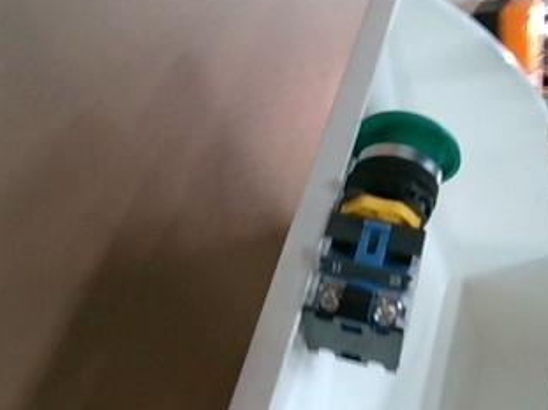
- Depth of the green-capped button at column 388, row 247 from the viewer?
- Approximately 19.2 cm
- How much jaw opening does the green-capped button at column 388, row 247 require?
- Approximately 2.7 cm
